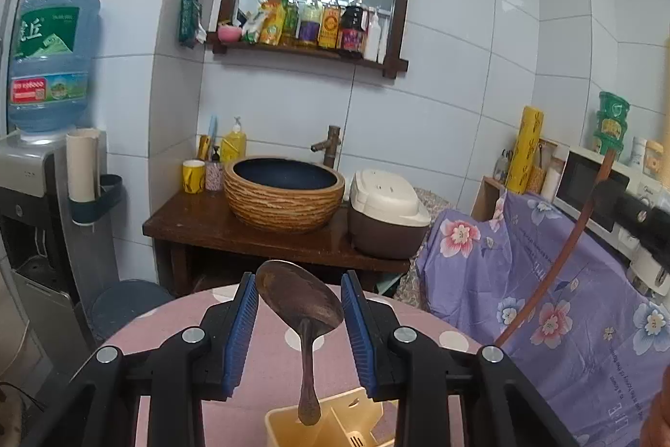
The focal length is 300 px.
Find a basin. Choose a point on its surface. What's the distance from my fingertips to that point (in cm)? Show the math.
Where the fingertips would meet: at (299, 281), depth ≈ 13.1 cm
Basin: at (284, 193), depth ≈ 77.9 cm
Ahead = object depth − fingertip depth = 77.9 − 13.1 = 64.8 cm
Right of the fingertips ≈ -4.1 cm
Down from the fingertips ≈ -6.2 cm
Straight-line distance = √(ahead² + right² + down²) = √(64.8² + (-4.1)² + (-6.2)²) = 65.2 cm
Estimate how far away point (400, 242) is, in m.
0.767
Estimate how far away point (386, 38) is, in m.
0.979
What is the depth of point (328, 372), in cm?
43.6
